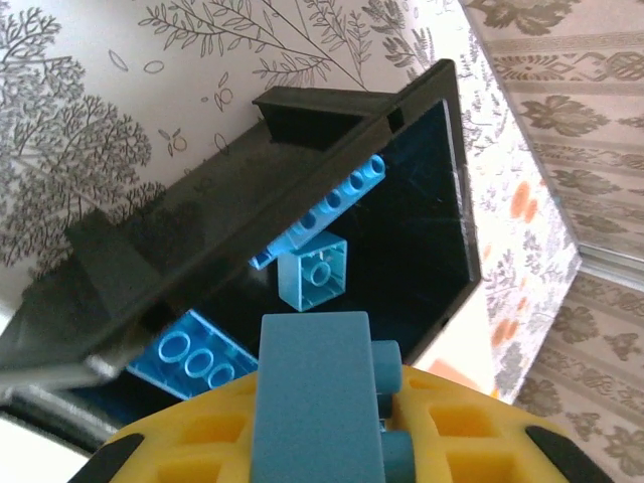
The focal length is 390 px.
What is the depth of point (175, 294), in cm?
9.3
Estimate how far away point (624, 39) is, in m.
0.236
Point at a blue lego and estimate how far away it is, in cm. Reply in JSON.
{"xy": [312, 272], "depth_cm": 19.8}
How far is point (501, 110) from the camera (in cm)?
31.9
